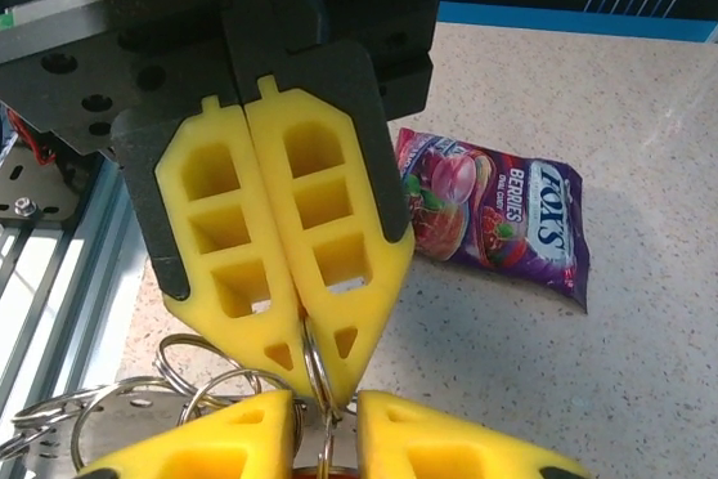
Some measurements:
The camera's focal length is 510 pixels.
Operator check: the candy packet left or right of TCP? Answer in a sentence.

For the candy packet, it's right.

Teleop check — nudging the hand 10 centimetres forward, would it still be short of the candy packet?

yes

